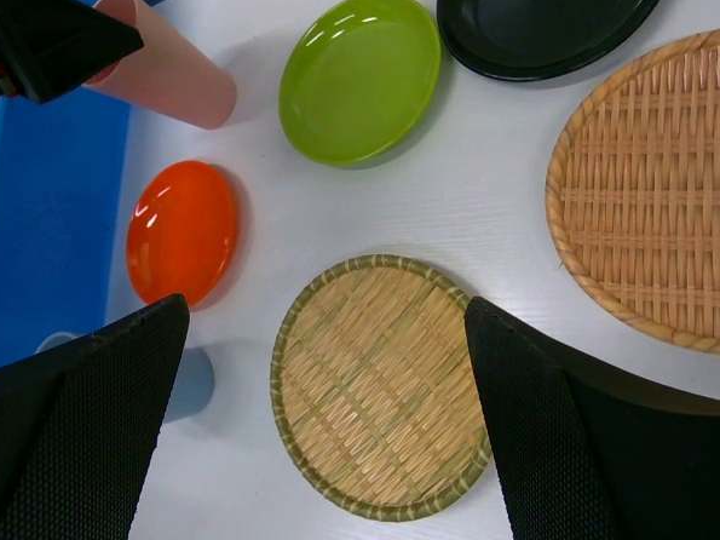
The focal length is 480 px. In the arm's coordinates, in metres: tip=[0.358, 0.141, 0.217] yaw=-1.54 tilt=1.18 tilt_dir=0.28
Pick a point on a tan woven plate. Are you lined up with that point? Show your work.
Tan woven plate: at (632, 188)
Where the gripper would land if lowered straight down: (494, 336)
Error right in the picture: about 0.090 m
Error up in the picture: about 0.082 m
Picture right, in the arm's axes = (cos(yaw), sin(yaw)) = (cos(-1.54), sin(-1.54)) = (0.031, -1.000)
Picture up, in the arm's axes = (-sin(yaw), cos(yaw)) = (1.000, 0.031)
Move = error right * picture right + error up * picture up = 0.090 * (0.031, -1.000) + 0.082 * (1.000, 0.031) = (0.085, -0.087) m
New position = tip + move = (0.358, 0.141) + (0.085, -0.087) = (0.443, 0.054) m
Length of the move = sqrt(0.085^2 + (-0.087)^2) = 0.122 m
Lined up (within 0.02 m)? 0.122 >= 0.02, so no
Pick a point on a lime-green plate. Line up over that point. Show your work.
Lime-green plate: at (363, 68)
Where the gripper would land if lowered straight down: (494, 336)
Error right in the picture: about -0.088 m
Error up in the picture: about 0.223 m
Picture right, in the arm's axes = (cos(yaw), sin(yaw)) = (cos(-1.54), sin(-1.54)) = (0.031, -1.000)
Picture up, in the arm's axes = (-sin(yaw), cos(yaw)) = (1.000, 0.031)
Move = error right * picture right + error up * picture up = -0.088 * (0.031, -1.000) + 0.223 * (1.000, 0.031) = (0.220, 0.095) m
New position = tip + move = (0.358, 0.141) + (0.220, 0.095) = (0.578, 0.236) m
Length of the move = sqrt(0.220^2 + 0.095^2) = 0.240 m
Lined up before the move (within 0.02 m)? 0.240 >= 0.02, so no
